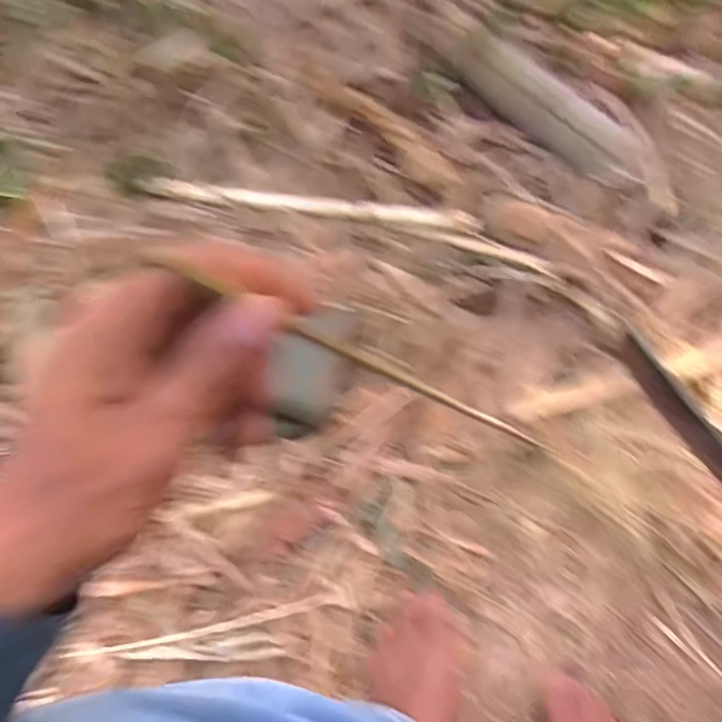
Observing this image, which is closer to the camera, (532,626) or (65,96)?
(532,626)

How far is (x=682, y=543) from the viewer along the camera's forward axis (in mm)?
665

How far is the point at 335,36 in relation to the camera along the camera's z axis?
1.027 meters

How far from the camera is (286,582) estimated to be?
0.624m

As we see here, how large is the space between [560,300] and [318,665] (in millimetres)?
572

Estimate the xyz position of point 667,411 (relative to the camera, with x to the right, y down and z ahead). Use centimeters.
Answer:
(23.6, 3.9, 44.7)

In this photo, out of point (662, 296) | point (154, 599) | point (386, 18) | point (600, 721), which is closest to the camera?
point (600, 721)

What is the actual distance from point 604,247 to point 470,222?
0.193 metres

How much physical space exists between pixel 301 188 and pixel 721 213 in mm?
650

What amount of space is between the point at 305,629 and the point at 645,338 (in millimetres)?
580

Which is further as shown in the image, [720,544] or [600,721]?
[720,544]

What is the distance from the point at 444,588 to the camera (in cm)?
62.6

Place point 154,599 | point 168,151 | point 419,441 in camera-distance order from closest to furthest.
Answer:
point 154,599
point 419,441
point 168,151

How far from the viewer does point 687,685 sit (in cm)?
59.2

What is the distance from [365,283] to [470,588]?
0.418 meters

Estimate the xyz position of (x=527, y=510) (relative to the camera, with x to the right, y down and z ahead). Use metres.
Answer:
(0.200, 0.179, 0.697)

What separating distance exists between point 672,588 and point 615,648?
0.097 metres

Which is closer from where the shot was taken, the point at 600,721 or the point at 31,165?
the point at 600,721

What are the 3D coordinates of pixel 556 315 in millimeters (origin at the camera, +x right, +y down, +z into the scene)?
(280, -65, 832)

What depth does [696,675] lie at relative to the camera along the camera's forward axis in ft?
1.959

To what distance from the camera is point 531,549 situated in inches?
26.27

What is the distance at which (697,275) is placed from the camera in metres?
0.820

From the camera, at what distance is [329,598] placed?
606mm
